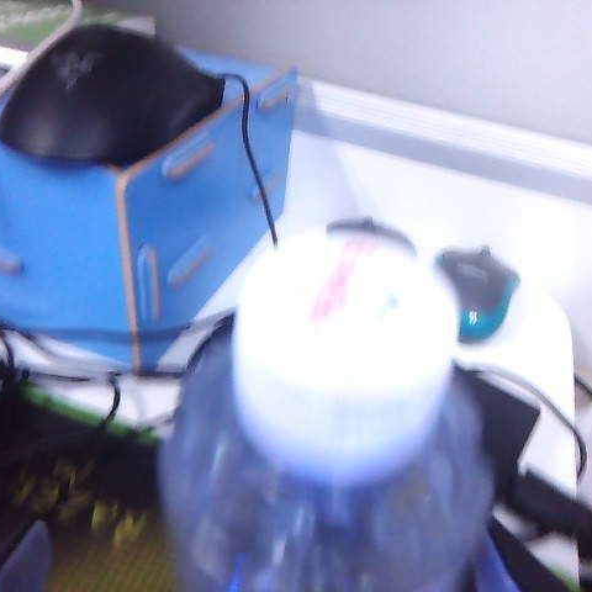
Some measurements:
The off-center distance of the white cap at (x=344, y=347) from the gripper centerline is 0.013 m to the right.
